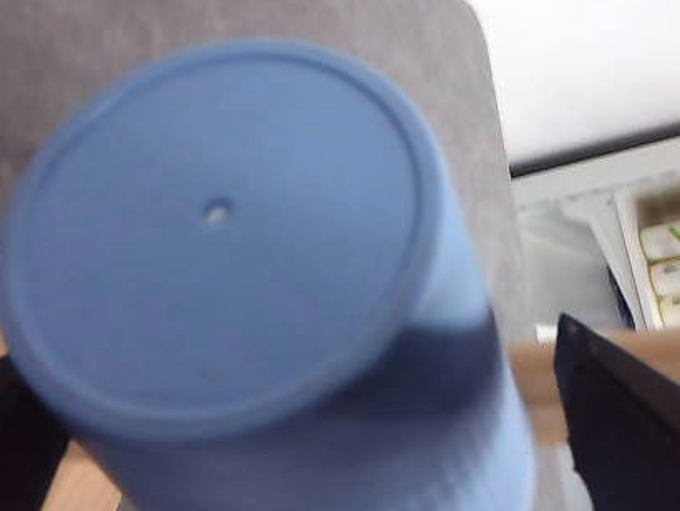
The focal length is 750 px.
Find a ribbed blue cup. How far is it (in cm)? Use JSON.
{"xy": [241, 296], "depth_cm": 8.7}
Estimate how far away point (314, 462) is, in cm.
8.5
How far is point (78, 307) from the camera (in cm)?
9.0
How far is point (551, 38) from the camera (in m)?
1.12
